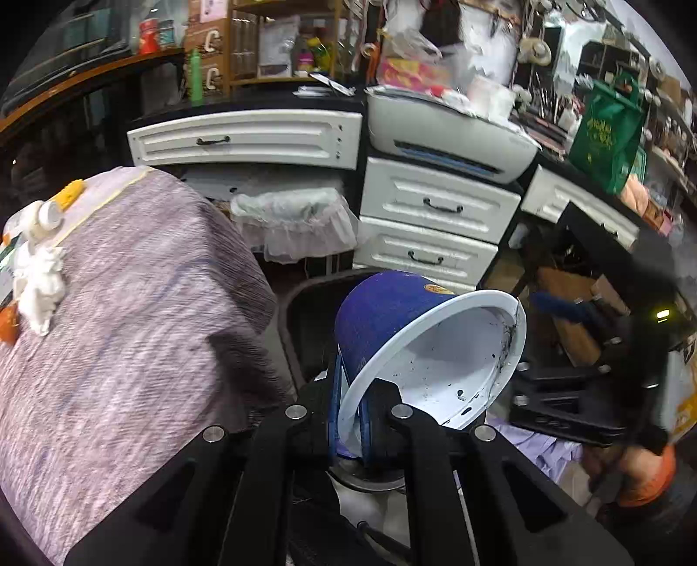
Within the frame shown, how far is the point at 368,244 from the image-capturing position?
0.788 m

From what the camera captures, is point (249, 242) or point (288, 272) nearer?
point (249, 242)

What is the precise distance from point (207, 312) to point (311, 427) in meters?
0.107

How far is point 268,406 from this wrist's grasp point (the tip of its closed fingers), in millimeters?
178

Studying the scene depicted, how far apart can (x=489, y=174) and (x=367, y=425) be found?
0.683 meters

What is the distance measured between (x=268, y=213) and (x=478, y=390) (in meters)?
0.707

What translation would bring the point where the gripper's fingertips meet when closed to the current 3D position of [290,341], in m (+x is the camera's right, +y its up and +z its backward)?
(-0.073, -0.027, -0.196)

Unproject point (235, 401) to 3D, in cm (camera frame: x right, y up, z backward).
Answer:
(-7.1, -6.8, -14.7)

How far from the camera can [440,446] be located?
0.060 m

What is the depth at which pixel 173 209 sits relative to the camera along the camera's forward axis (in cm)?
21.3

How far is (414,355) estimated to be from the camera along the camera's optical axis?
134mm

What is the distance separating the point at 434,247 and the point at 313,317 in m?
0.488

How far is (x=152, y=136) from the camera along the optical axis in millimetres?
563

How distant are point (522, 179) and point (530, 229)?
423 mm

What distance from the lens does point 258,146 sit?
59.6 cm

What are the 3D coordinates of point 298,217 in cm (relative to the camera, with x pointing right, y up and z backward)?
(-14.0, 20.8, -70.8)

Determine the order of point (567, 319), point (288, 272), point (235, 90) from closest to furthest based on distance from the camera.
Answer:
point (567, 319) → point (235, 90) → point (288, 272)

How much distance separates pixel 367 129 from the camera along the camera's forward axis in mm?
549

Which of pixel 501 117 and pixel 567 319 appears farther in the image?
pixel 501 117

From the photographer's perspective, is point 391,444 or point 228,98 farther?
point 228,98

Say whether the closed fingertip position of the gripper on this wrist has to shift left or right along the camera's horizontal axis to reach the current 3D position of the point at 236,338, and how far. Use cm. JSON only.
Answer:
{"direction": "left", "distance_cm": 7.2}

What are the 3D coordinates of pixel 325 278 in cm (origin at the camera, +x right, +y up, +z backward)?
(-3.6, 2.1, -40.1)

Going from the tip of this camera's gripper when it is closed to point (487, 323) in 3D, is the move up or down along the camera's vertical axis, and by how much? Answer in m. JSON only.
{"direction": "up", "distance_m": 0.020}

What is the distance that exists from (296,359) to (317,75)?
67.2 centimetres

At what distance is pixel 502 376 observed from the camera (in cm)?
11.9

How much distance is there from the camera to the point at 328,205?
684mm

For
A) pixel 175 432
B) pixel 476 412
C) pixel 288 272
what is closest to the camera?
pixel 175 432
